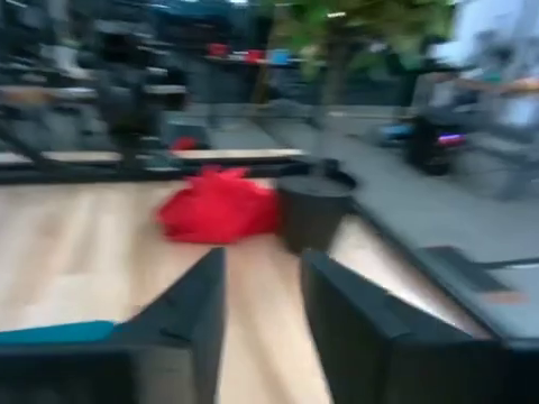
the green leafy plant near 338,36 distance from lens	396 mm
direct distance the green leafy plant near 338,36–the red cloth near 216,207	251 mm
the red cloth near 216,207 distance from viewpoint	489 mm
